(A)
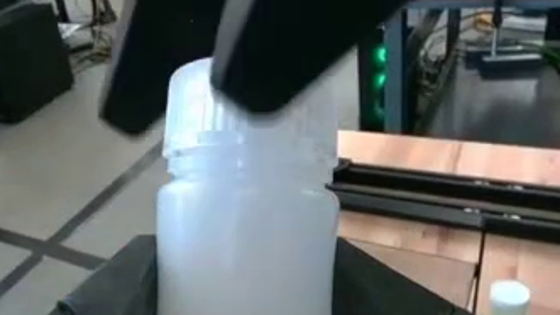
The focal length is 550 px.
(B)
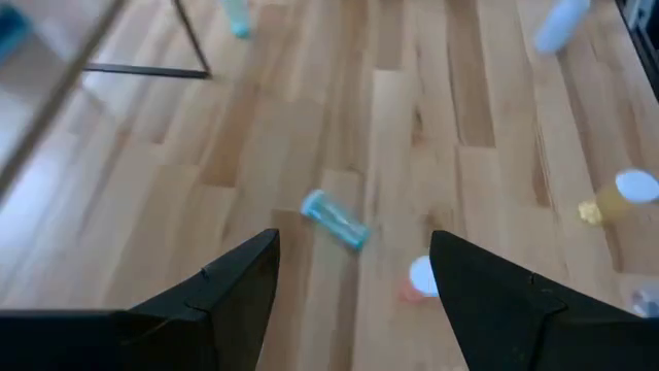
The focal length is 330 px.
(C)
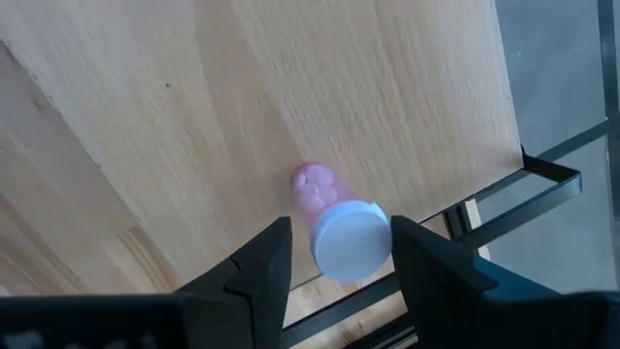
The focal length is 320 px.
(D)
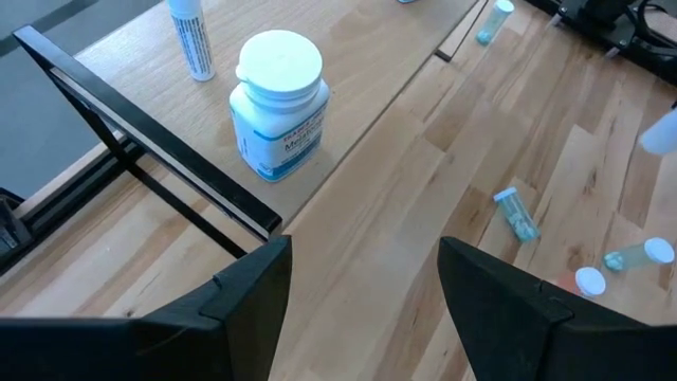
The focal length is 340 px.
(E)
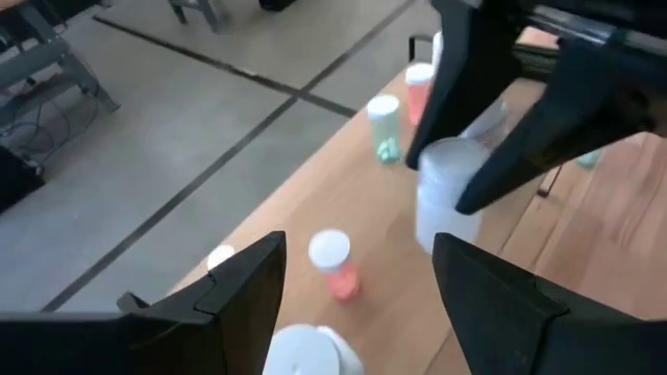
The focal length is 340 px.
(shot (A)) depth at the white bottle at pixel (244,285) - 9 centimeters
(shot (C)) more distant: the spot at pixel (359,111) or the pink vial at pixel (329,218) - the spot at pixel (359,111)
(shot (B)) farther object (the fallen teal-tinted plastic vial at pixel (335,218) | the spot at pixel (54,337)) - the fallen teal-tinted plastic vial at pixel (335,218)
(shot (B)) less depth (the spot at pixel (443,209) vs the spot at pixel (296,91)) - the spot at pixel (443,209)
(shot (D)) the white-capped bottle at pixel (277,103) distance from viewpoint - 16 centimeters
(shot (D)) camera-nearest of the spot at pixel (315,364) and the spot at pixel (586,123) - the spot at pixel (315,364)
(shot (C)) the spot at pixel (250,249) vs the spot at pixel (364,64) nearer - the spot at pixel (250,249)
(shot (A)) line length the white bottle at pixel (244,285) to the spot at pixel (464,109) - 231 centimeters
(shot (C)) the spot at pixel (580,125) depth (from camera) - 147 centimeters
